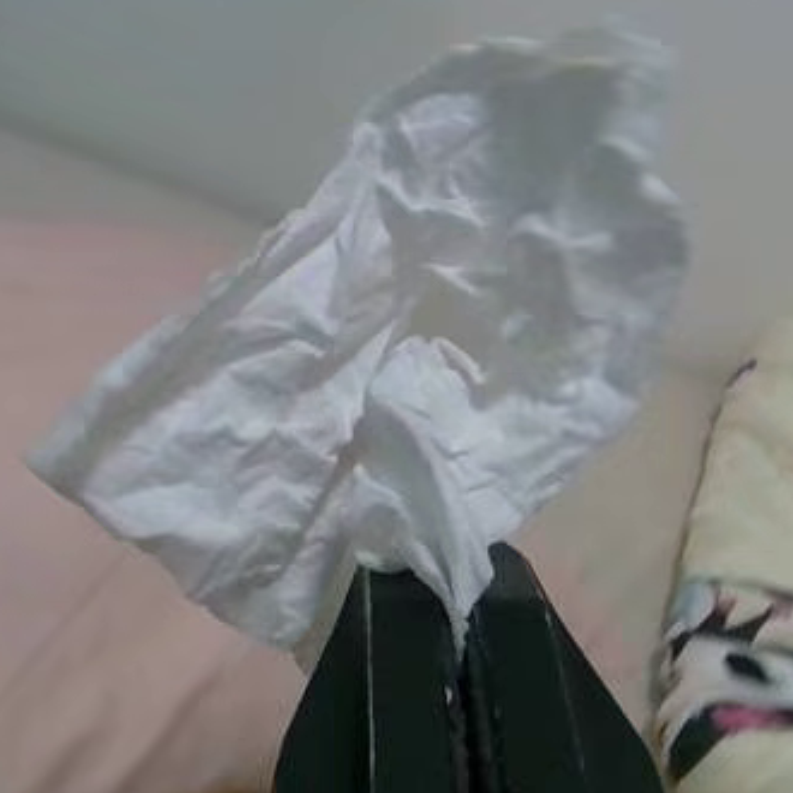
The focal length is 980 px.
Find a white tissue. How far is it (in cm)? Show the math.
Location: (371, 395)
Endpoints: (199, 599), (651, 43)
Apparent span = √((651 - 199)² + (599 - 43)²) = 717 px
Actual span ≈ 7.9 cm
Depth = focal length · actual span / apparent span = 980 · 7.9 / 717 = 10.8 cm
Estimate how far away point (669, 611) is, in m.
0.529
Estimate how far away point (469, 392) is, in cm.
11.4
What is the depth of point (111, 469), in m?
0.113
